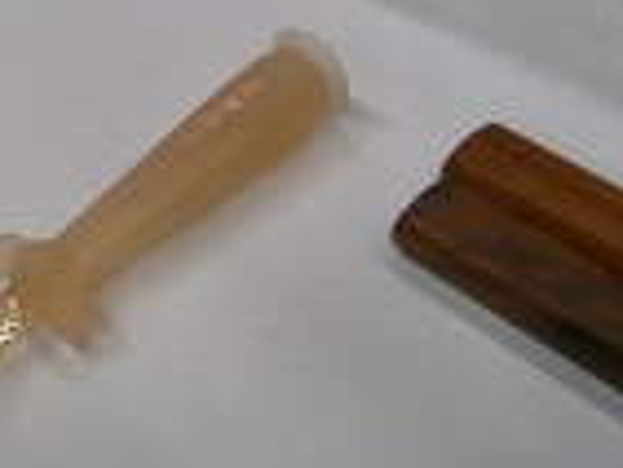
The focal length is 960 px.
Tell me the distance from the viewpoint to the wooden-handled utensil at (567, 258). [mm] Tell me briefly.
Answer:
Close to 168 mm.
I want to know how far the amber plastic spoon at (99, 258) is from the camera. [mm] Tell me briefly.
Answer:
The camera is 179 mm from the amber plastic spoon at (99, 258).
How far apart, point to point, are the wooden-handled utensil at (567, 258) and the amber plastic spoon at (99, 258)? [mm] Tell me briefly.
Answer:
Roughly 82 mm.
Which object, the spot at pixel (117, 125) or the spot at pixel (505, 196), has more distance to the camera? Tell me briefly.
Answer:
The spot at pixel (117, 125).
